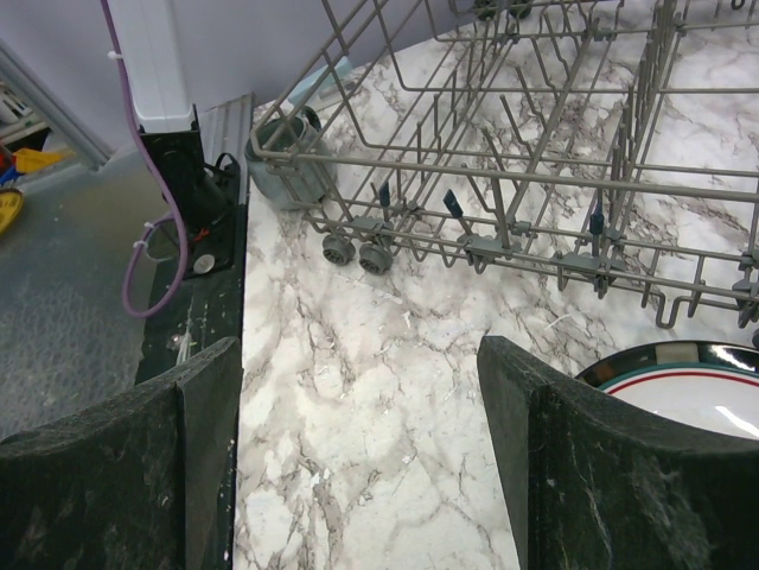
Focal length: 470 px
Seen from the wrist camera, the dish rack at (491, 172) is offset from the fingertips by 75 millimetres to the right.
To be level with the dish rack, the gripper must still advance 149 millimetres.
